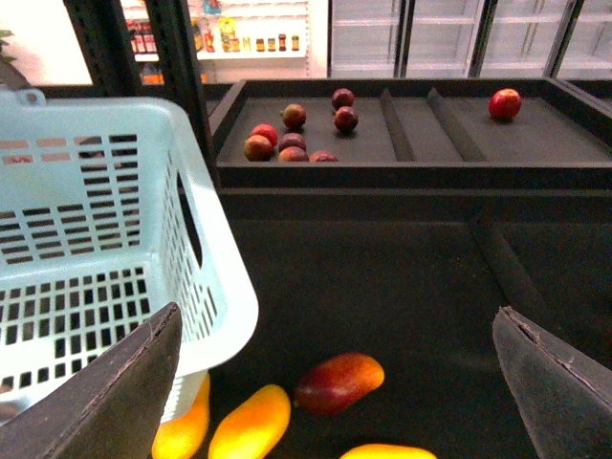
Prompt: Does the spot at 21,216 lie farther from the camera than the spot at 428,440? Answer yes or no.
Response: no

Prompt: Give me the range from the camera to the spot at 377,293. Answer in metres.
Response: 0.628 meters

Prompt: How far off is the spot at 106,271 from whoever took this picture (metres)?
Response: 0.428 meters

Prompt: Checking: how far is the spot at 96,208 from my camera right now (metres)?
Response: 0.398 meters

